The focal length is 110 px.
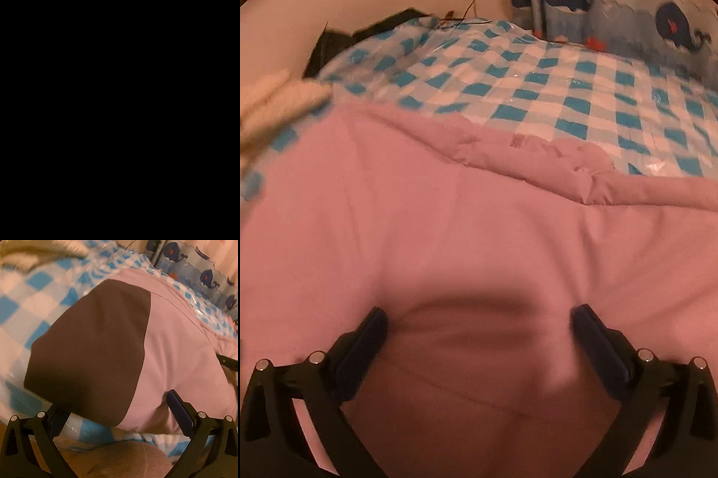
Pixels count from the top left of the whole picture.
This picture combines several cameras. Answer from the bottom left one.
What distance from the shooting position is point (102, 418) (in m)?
0.08

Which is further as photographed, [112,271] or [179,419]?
[112,271]

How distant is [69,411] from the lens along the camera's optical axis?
7.5 centimetres

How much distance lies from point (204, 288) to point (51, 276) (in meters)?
1.32

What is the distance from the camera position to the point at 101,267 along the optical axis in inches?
14.36

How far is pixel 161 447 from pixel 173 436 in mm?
32

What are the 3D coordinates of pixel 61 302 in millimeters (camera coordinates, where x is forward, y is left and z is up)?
(161, 101, 98)

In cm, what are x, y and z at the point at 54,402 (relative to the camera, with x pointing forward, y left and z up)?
(7.2, 5.0, -3.4)

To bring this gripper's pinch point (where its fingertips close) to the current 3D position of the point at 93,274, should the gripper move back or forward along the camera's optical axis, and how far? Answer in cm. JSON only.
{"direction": "forward", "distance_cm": 15.0}

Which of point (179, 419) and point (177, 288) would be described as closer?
point (179, 419)

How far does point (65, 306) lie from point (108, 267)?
1.337ft

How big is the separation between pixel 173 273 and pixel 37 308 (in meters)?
1.16

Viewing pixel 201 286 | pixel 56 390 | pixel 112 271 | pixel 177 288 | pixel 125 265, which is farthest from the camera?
pixel 201 286

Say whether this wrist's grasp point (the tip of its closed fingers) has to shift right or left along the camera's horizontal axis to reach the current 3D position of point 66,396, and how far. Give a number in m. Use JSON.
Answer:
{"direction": "left", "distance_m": 0.042}

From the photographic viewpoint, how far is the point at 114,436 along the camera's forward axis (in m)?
0.13

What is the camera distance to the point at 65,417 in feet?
0.26

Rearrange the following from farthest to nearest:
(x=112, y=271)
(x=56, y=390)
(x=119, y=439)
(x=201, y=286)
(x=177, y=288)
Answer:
(x=201, y=286) > (x=177, y=288) > (x=112, y=271) > (x=119, y=439) > (x=56, y=390)

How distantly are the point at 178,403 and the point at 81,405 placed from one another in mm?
82

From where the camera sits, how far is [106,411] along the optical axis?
8.3 centimetres

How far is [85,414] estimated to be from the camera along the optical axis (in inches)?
3.08

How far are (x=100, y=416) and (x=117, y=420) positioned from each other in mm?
16

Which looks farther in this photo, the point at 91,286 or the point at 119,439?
the point at 91,286

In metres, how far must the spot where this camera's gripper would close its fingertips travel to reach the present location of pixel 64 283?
0.23

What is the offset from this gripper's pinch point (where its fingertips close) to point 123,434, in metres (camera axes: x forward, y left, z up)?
(0.005, -0.003, -0.072)

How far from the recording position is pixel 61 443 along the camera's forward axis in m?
0.10

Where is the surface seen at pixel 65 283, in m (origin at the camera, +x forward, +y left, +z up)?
(0.179, 0.114, 0.159)

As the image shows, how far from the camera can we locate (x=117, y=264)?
17.33 inches
